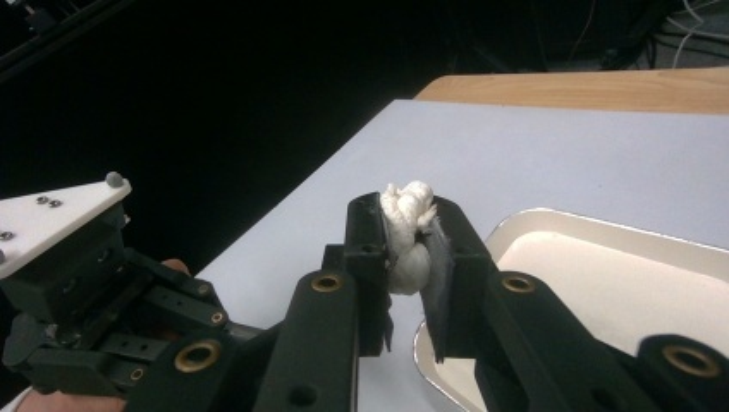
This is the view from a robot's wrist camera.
- the squashed white marshmallow at (406, 239) camera distance (metres): 0.095
- distance from camera to pixel (353, 229) (metres): 0.088
- pixel (260, 357) depth from viewpoint (metres): 0.064
- pixel (35, 67) z-depth (metres): 0.750
